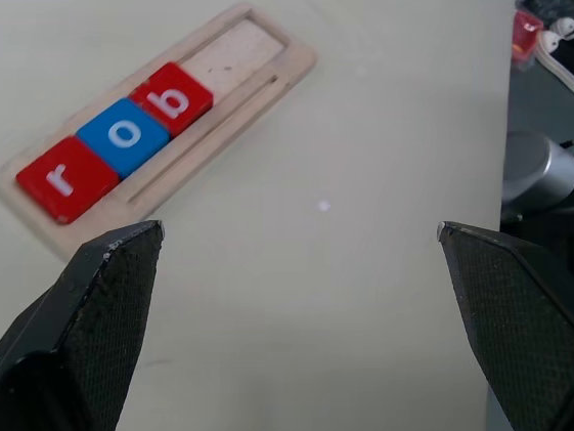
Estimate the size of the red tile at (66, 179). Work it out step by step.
Actual size ~ 3.2 cm
Opposite edges: (41, 205), (93, 152)
Size in pixels = sqrt((93 - 41)**2 + (205 - 152)**2) = 74 px
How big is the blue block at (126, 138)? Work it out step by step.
Actual size ~ 3.2 cm
Opposite edges: (101, 112), (147, 159)
Size in pixels = sqrt((147 - 101)**2 + (159 - 112)**2) = 66 px
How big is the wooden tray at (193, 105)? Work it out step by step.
Actual size ~ 17.2 cm
Opposite edges: (28, 225), (290, 35)
Size in pixels = sqrt((290 - 28)**2 + (225 - 35)**2) = 324 px
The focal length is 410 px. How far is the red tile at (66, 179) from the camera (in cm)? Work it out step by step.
Distance = focal length * actual size / size in pixels = 410 * 3.2 / 74 = 17.7 cm
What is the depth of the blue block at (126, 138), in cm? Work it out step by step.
Distance = focal length * actual size / size in pixels = 410 * 3.2 / 66 = 19.9 cm
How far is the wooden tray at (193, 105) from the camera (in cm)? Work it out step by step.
Distance = focal length * actual size / size in pixels = 410 * 17.2 / 324 = 21.8 cm
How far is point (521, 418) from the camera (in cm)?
7.0
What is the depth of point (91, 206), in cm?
17.9
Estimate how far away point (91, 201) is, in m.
0.177
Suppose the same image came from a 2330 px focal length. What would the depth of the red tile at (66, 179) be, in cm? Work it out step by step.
Distance = focal length * actual size / size in pixels = 2330 * 3.2 / 74 = 100.8 cm
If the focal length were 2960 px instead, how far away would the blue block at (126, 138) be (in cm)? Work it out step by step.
Distance = focal length * actual size / size in pixels = 2960 * 3.2 / 66 = 143.5 cm
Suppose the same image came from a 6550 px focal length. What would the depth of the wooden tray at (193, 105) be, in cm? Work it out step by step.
Distance = focal length * actual size / size in pixels = 6550 * 17.2 / 324 = 347.7 cm
